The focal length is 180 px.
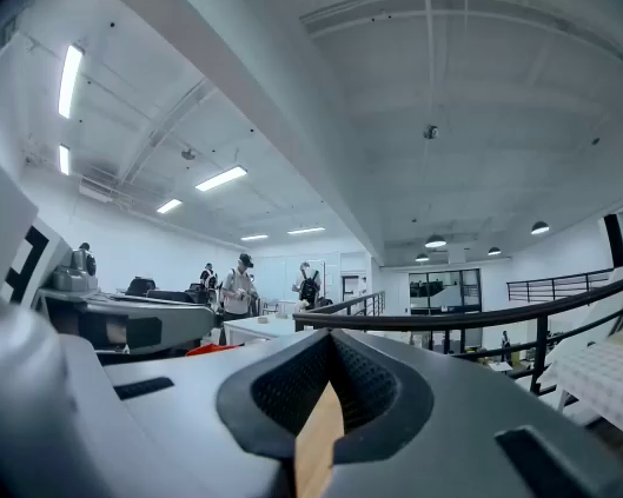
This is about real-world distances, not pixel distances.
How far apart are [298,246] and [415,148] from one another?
477.8cm

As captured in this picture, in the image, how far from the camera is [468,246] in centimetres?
511.9

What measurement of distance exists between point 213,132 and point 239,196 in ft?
7.751

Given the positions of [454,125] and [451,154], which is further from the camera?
[451,154]

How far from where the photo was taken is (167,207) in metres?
3.818

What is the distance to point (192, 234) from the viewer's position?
18.274 feet

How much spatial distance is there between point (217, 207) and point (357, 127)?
5.079 meters

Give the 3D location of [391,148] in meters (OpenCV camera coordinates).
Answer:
(1.392, -1.795, 2.715)

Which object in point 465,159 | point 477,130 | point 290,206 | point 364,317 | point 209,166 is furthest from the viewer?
point 290,206

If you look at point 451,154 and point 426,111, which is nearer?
point 426,111

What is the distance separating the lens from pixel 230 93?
77.3cm

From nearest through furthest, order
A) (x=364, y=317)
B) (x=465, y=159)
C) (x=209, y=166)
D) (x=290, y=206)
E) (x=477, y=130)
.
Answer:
(x=364, y=317) < (x=477, y=130) < (x=465, y=159) < (x=209, y=166) < (x=290, y=206)

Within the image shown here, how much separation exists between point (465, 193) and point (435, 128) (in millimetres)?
3144

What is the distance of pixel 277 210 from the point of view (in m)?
5.817

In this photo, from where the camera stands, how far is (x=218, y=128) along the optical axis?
2618 mm

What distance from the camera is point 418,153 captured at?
2681 mm

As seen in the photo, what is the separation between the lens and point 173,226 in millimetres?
4932

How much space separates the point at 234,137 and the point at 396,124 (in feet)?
9.089

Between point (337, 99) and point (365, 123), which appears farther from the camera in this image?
point (365, 123)

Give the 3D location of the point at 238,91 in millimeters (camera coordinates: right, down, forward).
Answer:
(-430, -866, 769)

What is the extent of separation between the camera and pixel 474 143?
6.796 feet

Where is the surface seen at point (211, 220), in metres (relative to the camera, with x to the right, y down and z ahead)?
(-3.680, -1.013, 6.162)

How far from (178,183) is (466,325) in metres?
6.041
